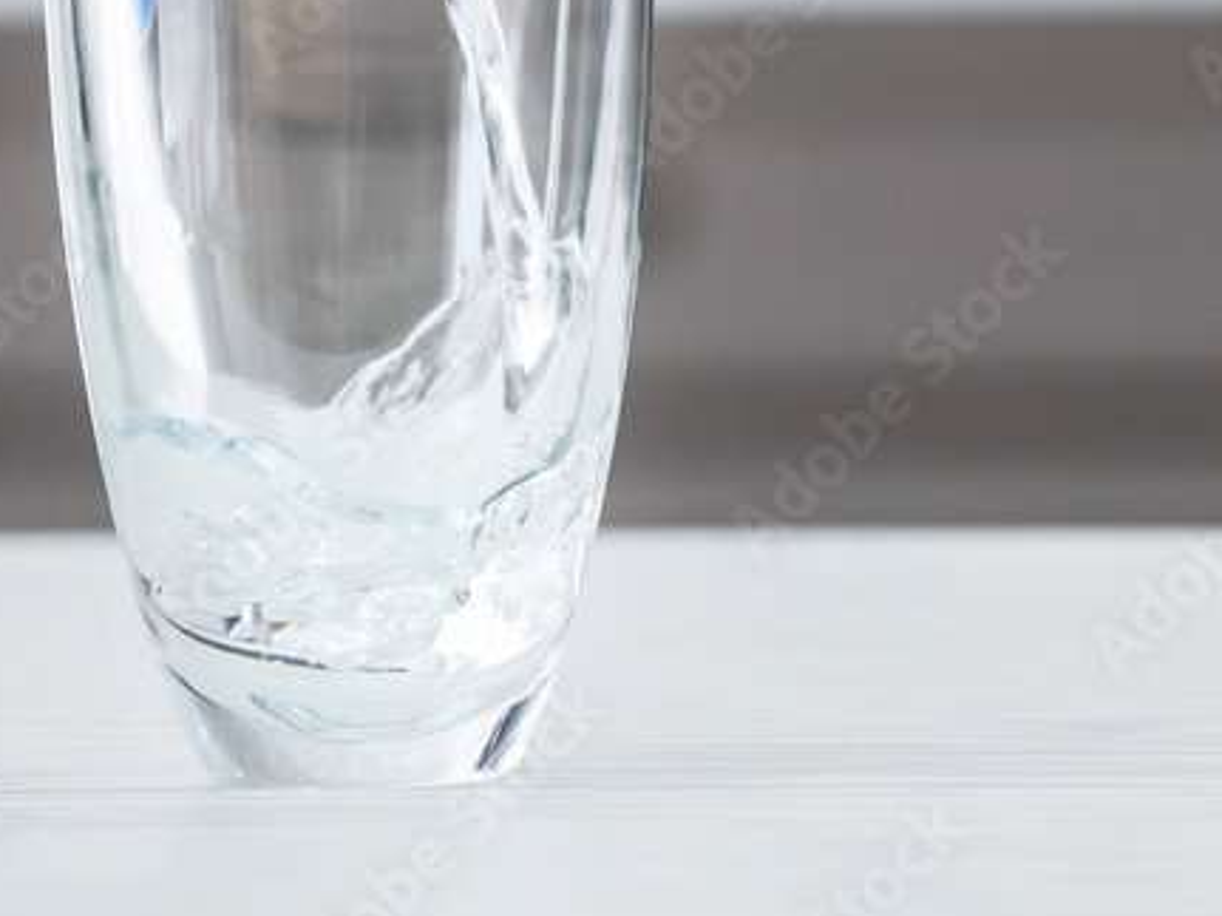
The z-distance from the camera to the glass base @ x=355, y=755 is 25.5 inches.
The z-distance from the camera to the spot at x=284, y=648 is 25.3 inches.
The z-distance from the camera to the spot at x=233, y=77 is 25.3 inches.
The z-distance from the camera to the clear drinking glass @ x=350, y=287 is 25.3 inches.
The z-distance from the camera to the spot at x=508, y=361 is 25.7 inches.
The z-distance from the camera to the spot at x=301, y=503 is 25.4 inches.
